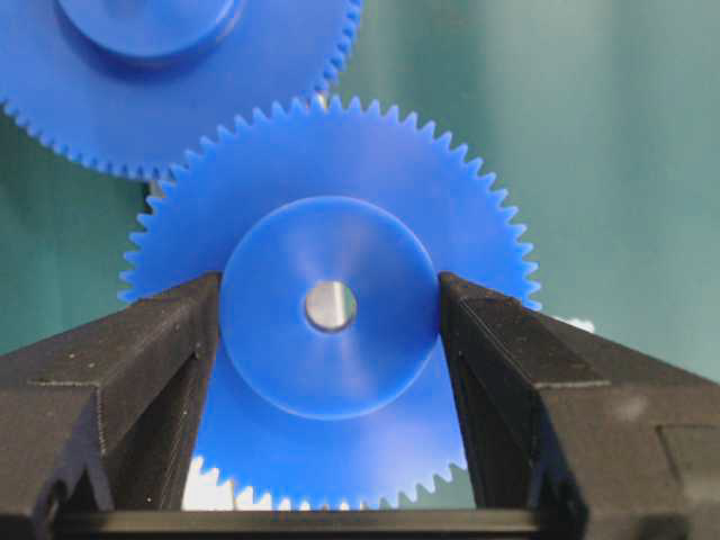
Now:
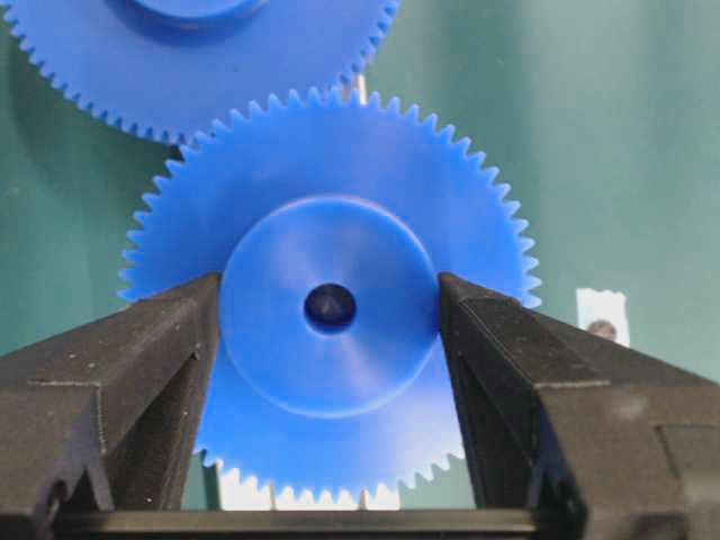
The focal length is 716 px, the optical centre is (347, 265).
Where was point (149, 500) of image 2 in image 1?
on the gripper
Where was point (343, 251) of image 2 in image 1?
moved
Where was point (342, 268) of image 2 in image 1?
moved
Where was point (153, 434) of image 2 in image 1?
on the gripper
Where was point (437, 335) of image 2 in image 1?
moved
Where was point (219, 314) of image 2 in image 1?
moved
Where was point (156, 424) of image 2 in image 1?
on the gripper
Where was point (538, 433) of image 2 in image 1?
on the gripper
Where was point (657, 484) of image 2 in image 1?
on the gripper
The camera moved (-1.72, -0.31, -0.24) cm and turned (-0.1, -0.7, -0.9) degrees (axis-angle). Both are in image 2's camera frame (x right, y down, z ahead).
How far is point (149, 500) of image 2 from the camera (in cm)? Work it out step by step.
Match in image 1: it moves with the camera, so can't triangulate
Depth ≈ 11.6 cm
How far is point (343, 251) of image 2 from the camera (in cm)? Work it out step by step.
Match in image 1: it moved, so can't triangulate
Depth ≈ 15.0 cm
